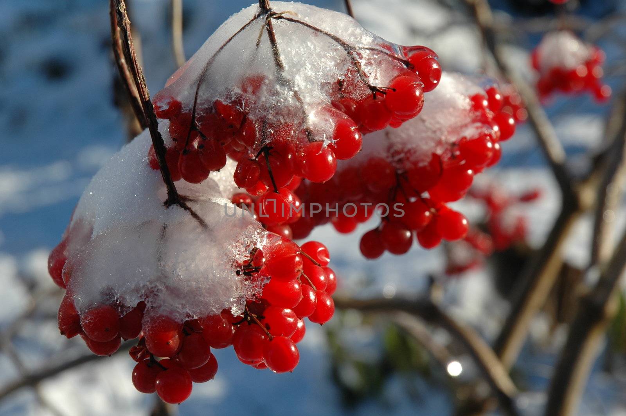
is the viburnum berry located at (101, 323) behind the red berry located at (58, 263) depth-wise No.
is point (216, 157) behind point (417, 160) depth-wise No.
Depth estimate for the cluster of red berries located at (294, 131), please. Roughly 171 mm from the viewpoint.
